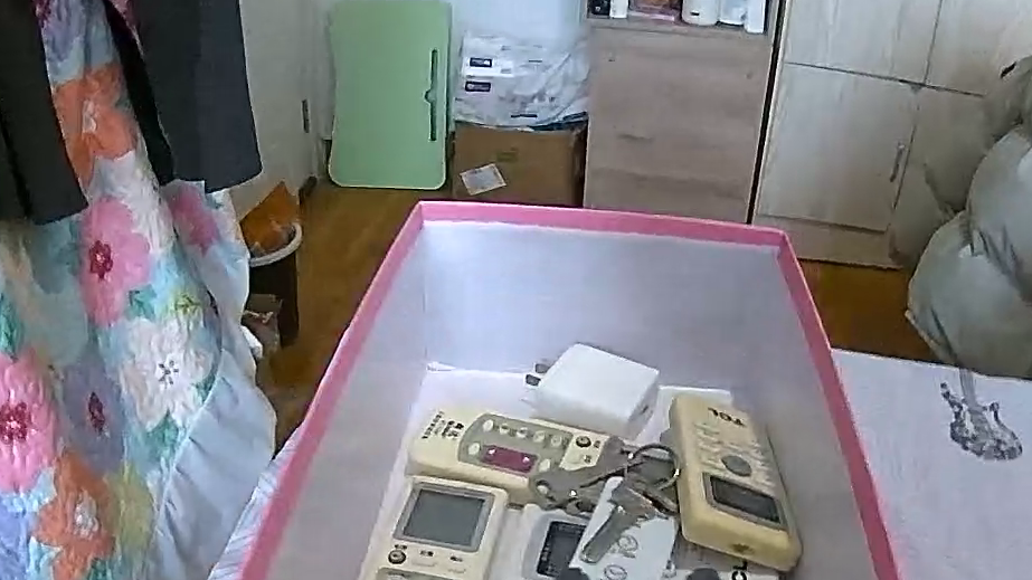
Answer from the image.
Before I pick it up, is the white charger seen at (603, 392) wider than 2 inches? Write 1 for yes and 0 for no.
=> 1
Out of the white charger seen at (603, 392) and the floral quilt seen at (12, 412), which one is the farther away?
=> the floral quilt
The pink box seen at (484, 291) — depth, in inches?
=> 18.7 inches
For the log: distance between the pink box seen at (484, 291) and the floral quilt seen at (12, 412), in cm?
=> 59.2 centimetres
